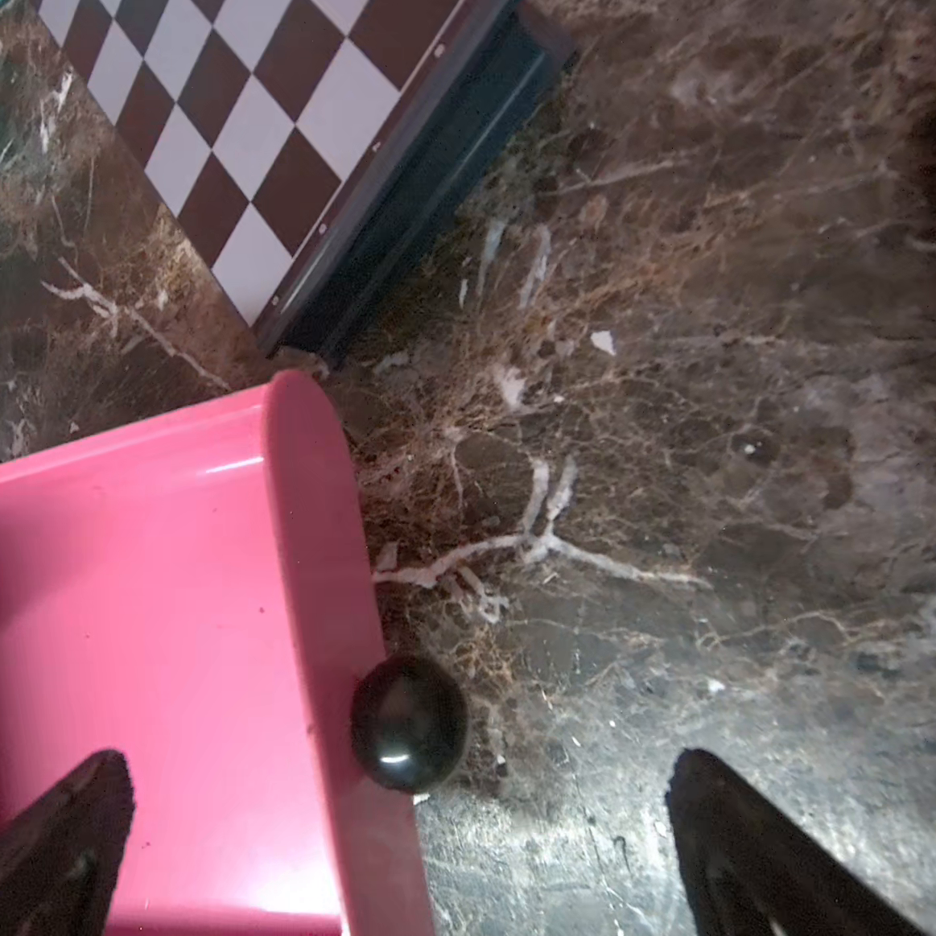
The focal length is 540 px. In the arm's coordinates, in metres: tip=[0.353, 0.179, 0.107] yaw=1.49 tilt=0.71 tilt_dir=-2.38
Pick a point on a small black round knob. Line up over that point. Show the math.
Small black round knob: pixel (415, 752)
Going straight down, the gripper lands at: (554, 634)
Offset right in the image ≈ -0.015 m
Offset up in the image ≈ -0.013 m
Image right, in the arm's axes = (cos(yaw), sin(yaw)) = (cos(1.49), sin(1.49)) = (0.081, 0.997)
Image up, in the arm's axes = (-sin(yaw), cos(yaw)) = (-0.997, 0.081)
Move = offset right * image right + offset up * image up = -0.015 * (0.081, 0.997) + (-0.013) * (-0.997, 0.081) = (0.012, -0.016) m
Goal = tip + move = (0.353, 0.179) + (0.012, -0.016) = (0.365, 0.163) m
Distance to move = sqrt(0.012^2 + (-0.016)^2) = 0.02000 m
Lined up to begin with (within 0.02 m)? 0.02000 >= 0.02, so no
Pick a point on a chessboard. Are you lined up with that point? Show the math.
Chessboard: pixel (254, 76)
Going straight down, the gripper lands at: (554, 634)
Offset right in the image ≈ -0.089 m
Offset up in the image ≈ 0.171 m
Image right, in the arm's axes = (cos(yaw), sin(yaw)) = (cos(1.49), sin(1.49)) = (0.081, 0.997)
Image up, in the arm's axes = (-sin(yaw), cos(yaw)) = (-0.997, 0.081)
Move = offset right * image right + offset up * image up = -0.089 * (0.081, 0.997) + 0.171 * (-0.997, 0.081) = (-0.178, -0.075) m
Goal = tip + move = (0.353, 0.179) + (-0.178, -0.075) = (0.175, 0.104) m
Distance to move = sqrt((-0.178)^2 + (-0.075)^2) = 0.193 m
Lined up (within 0.02 m)? 0.193 >= 0.02, so no
